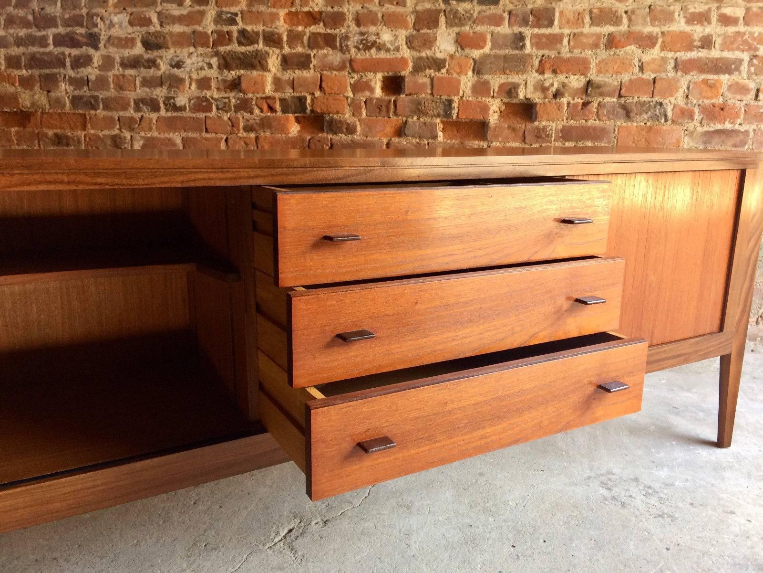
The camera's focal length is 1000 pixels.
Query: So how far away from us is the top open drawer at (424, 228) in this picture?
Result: 1.786 m.
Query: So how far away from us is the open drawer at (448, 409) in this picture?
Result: 1.747 m.
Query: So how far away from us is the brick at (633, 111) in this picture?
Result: 3.003 m.
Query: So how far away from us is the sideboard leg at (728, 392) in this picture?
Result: 2.430 m.
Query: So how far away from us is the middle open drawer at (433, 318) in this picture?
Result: 1.793 m.
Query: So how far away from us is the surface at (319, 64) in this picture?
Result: 3.028 m.
